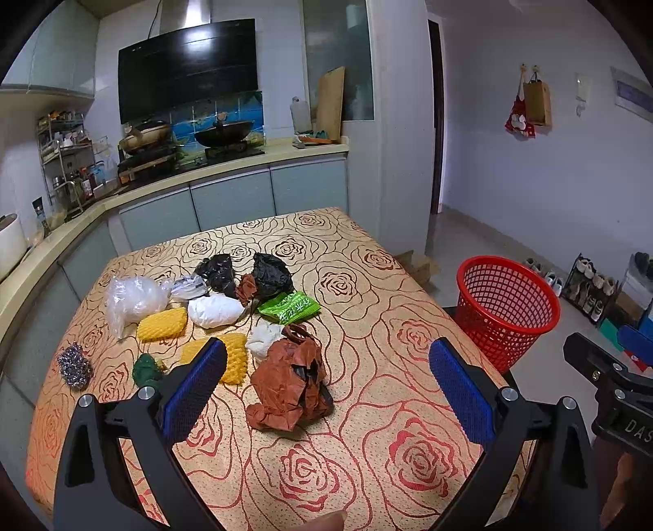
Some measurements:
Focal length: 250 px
the rose-patterned table at column 367, row 441 depth (from camera)	17.8 cm
the surface at column 226, row 453 camera depth	16.8 cm
direct distance the green wrapper at column 288, row 307–the surface at column 226, row 453	17.8 cm
